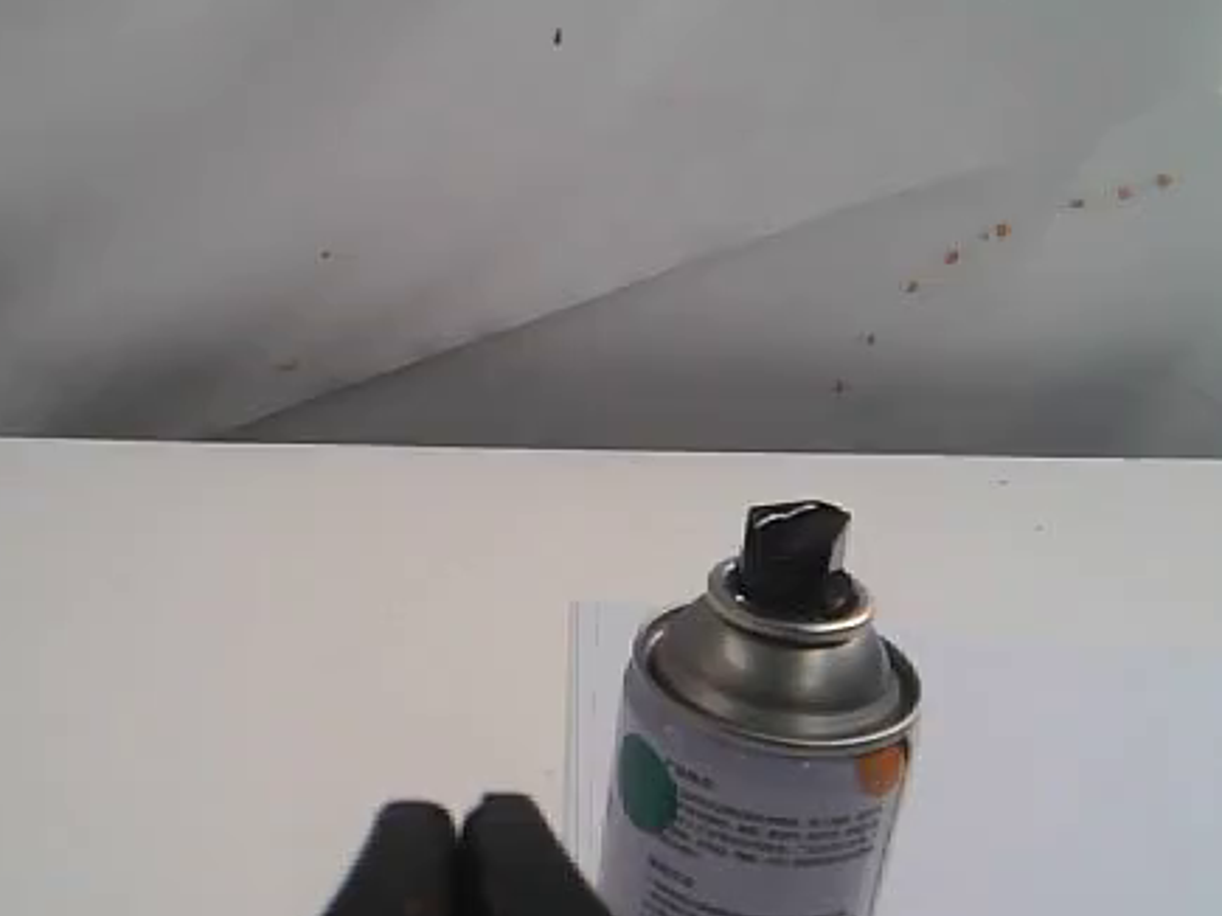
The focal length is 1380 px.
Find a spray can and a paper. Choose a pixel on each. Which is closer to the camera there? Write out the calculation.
Spray can: at (765, 819), depth ≈ 26.9 cm
Paper: at (1125, 819), depth ≈ 46.5 cm
Compare the depths: 26.9 < 46.5
Answer: spray can
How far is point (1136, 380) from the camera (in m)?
0.840
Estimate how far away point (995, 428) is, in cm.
85.1
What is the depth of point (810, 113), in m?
0.734
